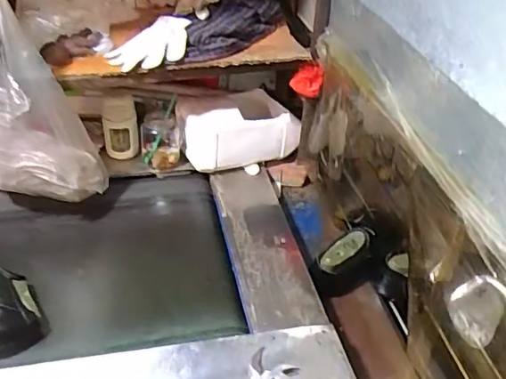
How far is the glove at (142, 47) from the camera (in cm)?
102.9
